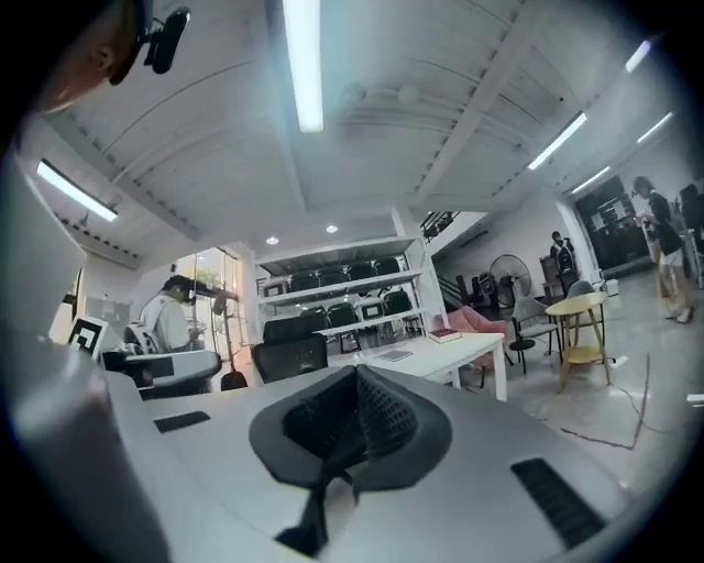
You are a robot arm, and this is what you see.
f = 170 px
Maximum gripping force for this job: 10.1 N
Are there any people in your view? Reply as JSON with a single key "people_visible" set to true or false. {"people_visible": true}
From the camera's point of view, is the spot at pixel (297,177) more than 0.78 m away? yep
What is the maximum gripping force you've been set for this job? 10.1 N
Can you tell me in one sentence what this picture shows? A fisheye view from my gripper shows a bright indoor space with a dark gripper in front, shelves, tables, chairs, a large fan and several people in the background.
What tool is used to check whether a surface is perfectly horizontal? A spirit level
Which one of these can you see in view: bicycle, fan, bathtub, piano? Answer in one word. Fan
